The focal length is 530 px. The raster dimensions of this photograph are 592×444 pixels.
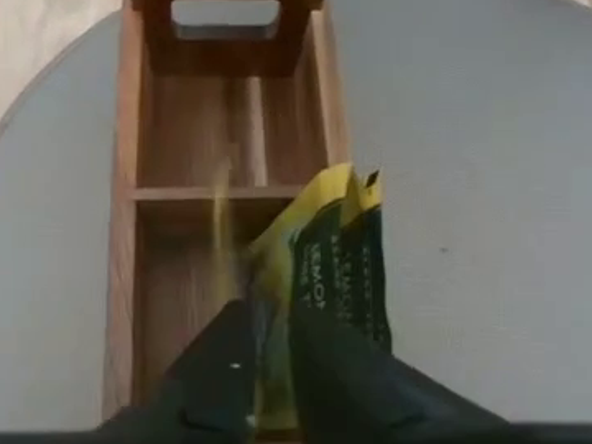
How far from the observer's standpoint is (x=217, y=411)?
6.1cm

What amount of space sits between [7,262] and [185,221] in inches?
3.12

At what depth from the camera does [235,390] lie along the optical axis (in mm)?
67

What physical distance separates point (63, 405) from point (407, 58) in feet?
0.713

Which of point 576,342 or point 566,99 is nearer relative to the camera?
point 576,342

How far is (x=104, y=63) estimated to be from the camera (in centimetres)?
24.0

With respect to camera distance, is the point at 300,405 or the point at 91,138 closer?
the point at 300,405

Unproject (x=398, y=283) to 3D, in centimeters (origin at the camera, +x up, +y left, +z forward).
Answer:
(-2.5, -4.1, 22.4)

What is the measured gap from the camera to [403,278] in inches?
8.88

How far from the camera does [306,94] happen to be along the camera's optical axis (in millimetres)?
209

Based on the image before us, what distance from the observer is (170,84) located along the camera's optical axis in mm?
223

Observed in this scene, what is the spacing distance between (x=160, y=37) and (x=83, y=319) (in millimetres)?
114

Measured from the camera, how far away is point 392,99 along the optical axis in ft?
0.848

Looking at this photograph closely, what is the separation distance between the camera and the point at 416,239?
233 millimetres

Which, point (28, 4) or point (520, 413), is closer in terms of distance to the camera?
point (520, 413)

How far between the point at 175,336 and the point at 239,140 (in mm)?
85

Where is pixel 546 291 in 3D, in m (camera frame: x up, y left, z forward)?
(-0.029, -0.102, 0.234)

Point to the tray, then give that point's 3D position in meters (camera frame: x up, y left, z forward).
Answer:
(134,203), at (0.006, 0.051, 0.164)
